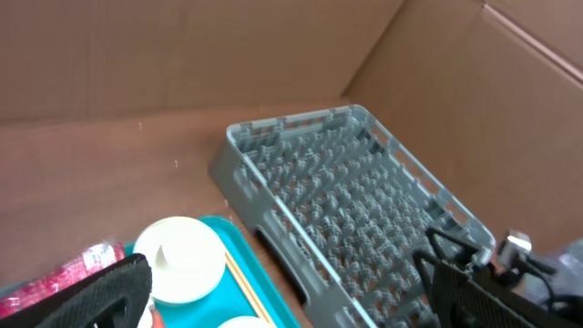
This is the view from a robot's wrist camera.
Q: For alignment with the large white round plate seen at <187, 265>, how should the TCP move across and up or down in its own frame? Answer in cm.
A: You'd move 12.8 cm left and 19.6 cm down.
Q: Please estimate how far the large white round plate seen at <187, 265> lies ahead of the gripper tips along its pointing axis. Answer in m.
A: Close to 0.198 m.
